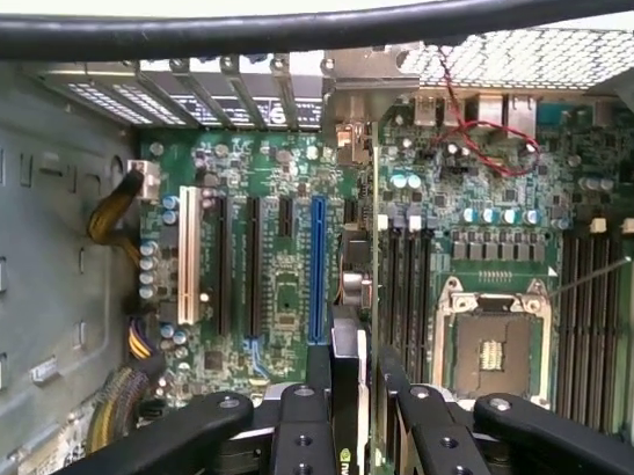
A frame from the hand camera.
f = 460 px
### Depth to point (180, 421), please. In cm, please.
approx. 9.5 cm

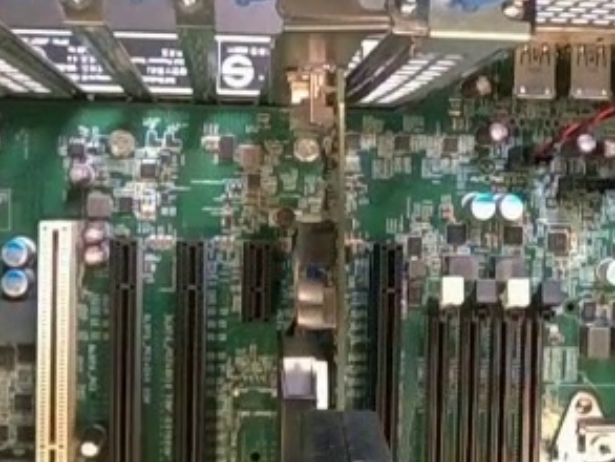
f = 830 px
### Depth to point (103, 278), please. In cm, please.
approx. 25.7 cm

